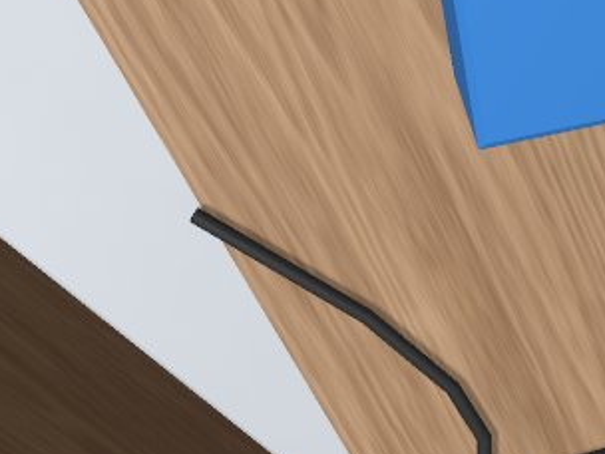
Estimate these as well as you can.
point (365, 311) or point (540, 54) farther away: Point (365, 311).
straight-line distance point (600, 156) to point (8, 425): 57.8 centimetres.
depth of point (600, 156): 25.5 centimetres.
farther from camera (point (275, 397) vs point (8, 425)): Point (8, 425).
